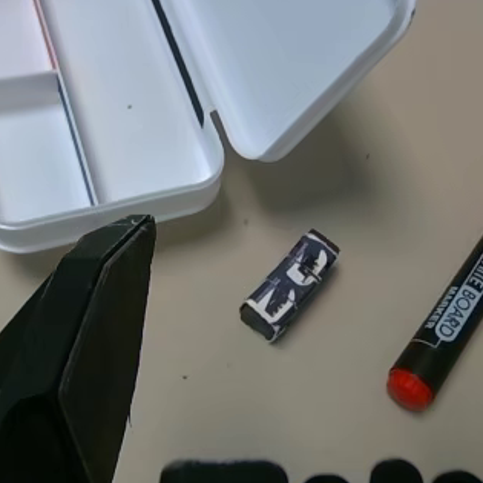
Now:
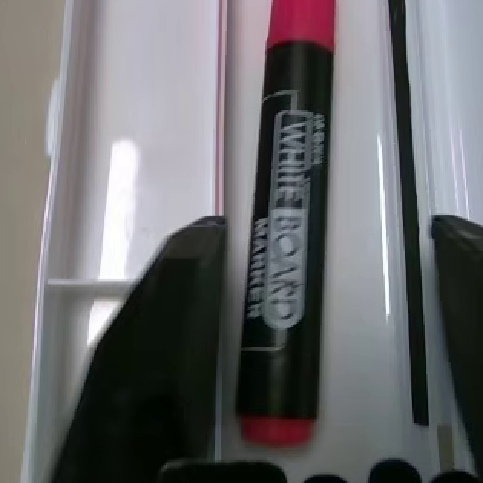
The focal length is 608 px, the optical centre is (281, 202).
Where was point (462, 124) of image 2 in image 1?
out of view
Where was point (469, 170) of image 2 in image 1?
out of view
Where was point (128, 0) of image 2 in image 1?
out of view
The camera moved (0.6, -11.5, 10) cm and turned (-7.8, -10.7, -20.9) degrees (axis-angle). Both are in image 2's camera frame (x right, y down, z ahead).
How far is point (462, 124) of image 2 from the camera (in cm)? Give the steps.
Same point in image 1: out of view, so can't triangulate
Estimated depth ≈ 14.7 cm
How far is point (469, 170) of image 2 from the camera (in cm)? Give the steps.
Same point in image 1: out of view, so can't triangulate
Estimated depth ≈ 14.2 cm
